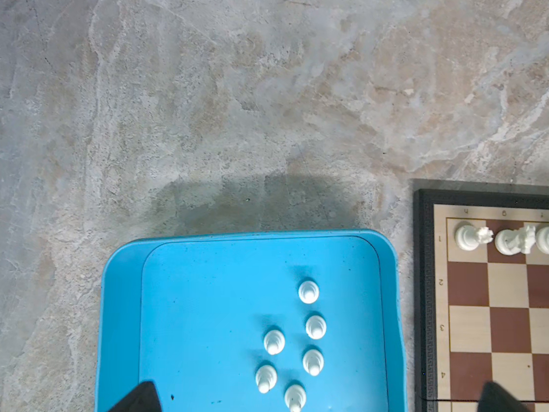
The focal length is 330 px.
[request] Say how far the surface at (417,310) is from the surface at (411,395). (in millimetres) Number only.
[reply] 61
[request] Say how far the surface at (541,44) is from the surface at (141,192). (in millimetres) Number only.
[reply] 372
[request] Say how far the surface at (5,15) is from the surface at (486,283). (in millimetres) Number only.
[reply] 445
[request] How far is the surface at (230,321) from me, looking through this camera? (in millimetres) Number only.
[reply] 260
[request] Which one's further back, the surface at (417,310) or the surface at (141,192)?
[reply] surface at (141,192)
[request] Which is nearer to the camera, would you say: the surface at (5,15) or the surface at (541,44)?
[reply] surface at (541,44)
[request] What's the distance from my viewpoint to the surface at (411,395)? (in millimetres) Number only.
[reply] 242
